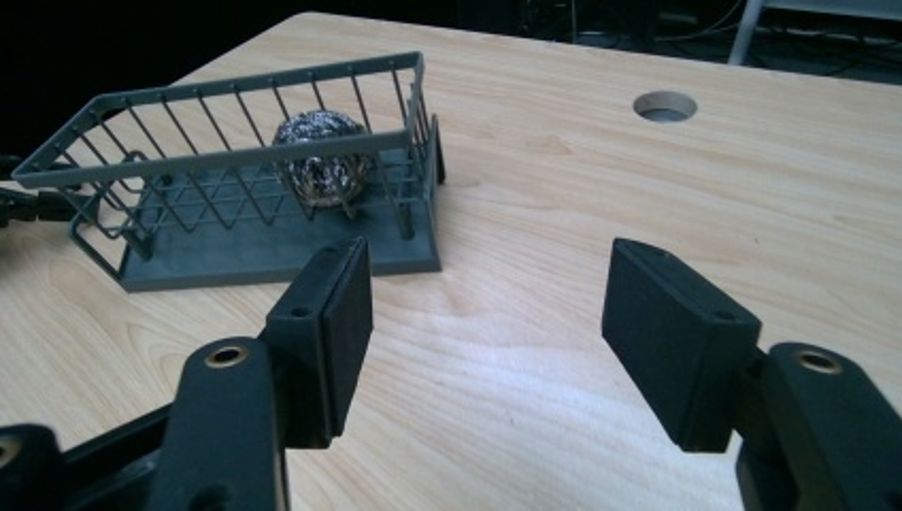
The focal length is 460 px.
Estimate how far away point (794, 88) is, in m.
0.372
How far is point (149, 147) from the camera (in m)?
0.469
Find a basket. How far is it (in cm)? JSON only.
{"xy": [160, 160], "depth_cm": 24.1}
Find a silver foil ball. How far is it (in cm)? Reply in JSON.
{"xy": [324, 177], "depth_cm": 26.1}
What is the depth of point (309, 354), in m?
0.071
